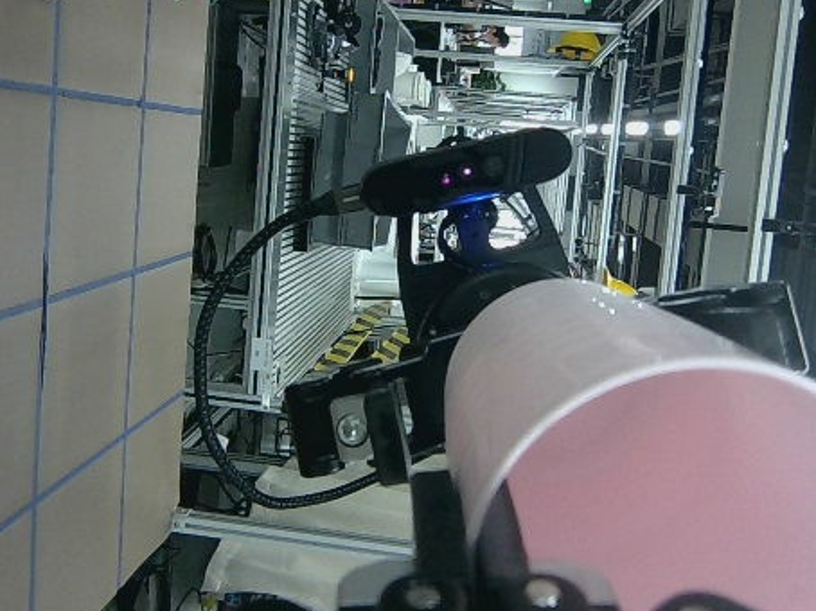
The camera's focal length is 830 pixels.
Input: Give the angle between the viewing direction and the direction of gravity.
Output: 85 deg
